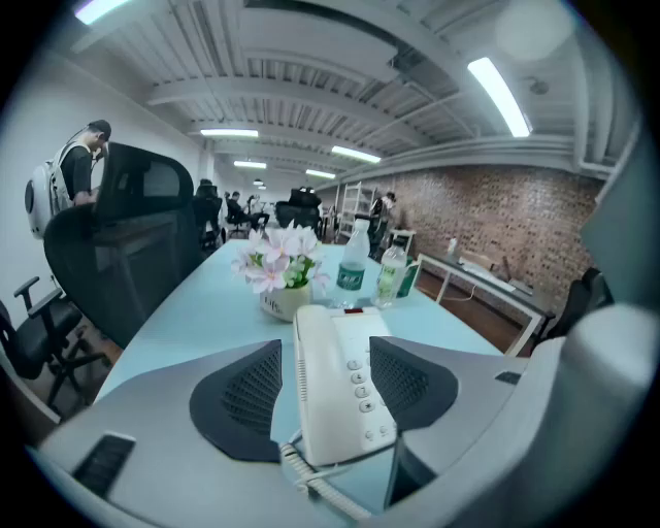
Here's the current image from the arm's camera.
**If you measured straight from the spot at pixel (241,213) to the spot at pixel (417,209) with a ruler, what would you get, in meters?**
4.140 meters

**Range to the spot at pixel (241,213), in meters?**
3.296 meters

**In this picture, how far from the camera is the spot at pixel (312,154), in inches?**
161.9 inches

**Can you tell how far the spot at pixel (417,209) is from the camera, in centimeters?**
331.6 centimeters

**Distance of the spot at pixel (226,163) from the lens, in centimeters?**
365.6 centimeters

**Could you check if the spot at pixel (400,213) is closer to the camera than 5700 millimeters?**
yes

